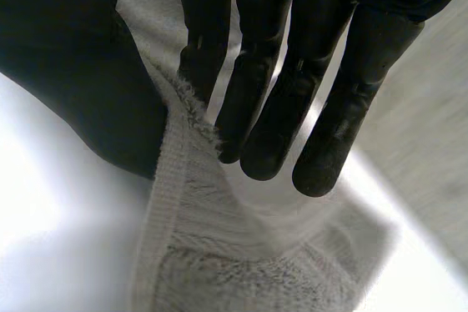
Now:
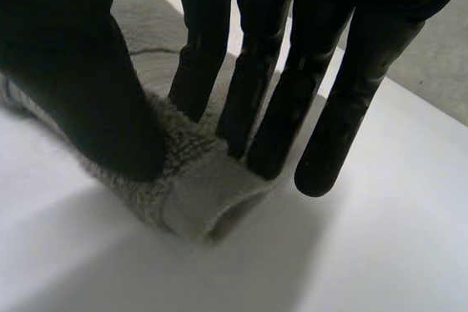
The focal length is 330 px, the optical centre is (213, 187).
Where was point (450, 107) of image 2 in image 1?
out of view
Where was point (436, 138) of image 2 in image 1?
out of view
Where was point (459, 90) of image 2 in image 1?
out of view
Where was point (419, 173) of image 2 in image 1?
out of view
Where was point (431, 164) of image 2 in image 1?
out of view
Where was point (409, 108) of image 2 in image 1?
out of view
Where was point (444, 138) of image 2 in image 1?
out of view
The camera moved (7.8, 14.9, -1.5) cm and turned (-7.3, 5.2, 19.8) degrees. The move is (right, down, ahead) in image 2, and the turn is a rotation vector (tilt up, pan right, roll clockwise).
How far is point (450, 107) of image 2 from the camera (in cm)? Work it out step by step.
Same point in image 1: out of view, so can't triangulate
Depth by eye ≈ 49.9 cm
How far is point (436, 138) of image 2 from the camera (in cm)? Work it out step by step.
Same point in image 1: out of view, so can't triangulate
Depth by eye ≈ 38.3 cm
